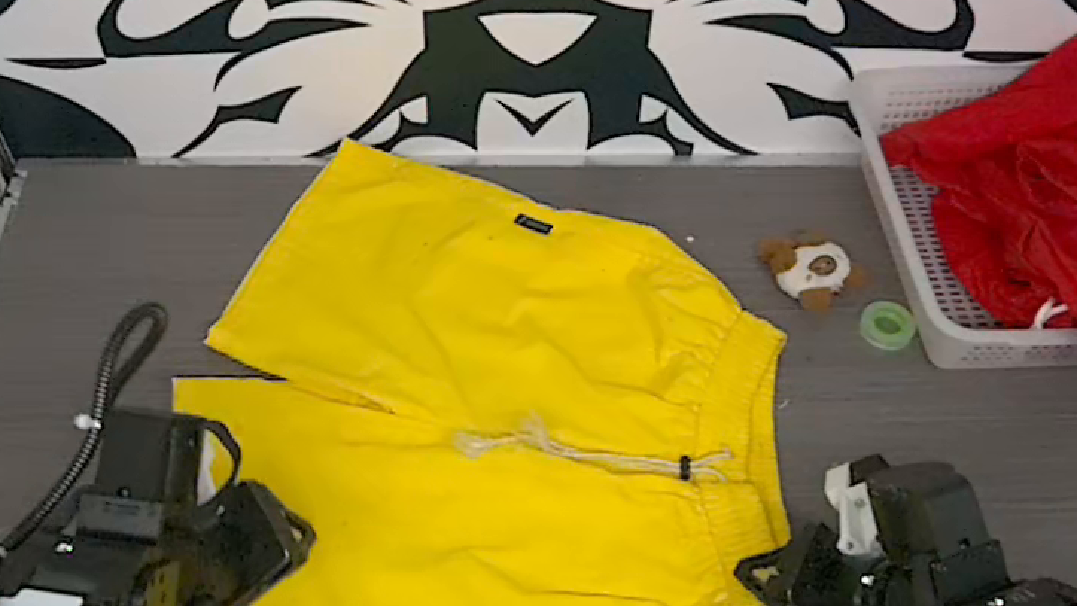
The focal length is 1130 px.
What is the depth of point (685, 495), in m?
0.947
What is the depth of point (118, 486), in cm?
66.4
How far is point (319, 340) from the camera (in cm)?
107.2
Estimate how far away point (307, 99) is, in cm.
123.2
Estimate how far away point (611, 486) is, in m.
0.952
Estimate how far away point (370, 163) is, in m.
1.249
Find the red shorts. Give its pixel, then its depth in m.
(1055, 188), 1.068 m
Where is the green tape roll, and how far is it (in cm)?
(890, 325), 109.8 cm
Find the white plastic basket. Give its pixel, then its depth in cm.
(896, 97), 119.9 cm
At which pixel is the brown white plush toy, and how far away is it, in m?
(812, 273), 1.109 m
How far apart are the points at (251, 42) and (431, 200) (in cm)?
24.8
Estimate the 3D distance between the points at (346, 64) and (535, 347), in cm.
36.0
